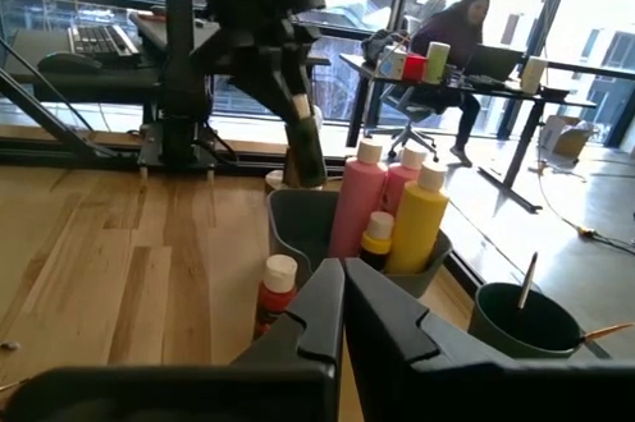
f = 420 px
Cutting a strip off one side of this photo to lose the bottle at pixel [424, 201] but keep the dark cup at pixel [535, 331], which side should I cut, right or left?
Answer:
left
Scanning the photo from the right edge inward, does the dark cup at pixel [535, 331] show up later than the bottle at pixel [424, 201]?
Answer:
no
If the image were displayed upside down on a monitor, which of the bottle at pixel [424, 201] or the dark cup at pixel [535, 331] would a viewer see further up the screen?
Answer:
the dark cup
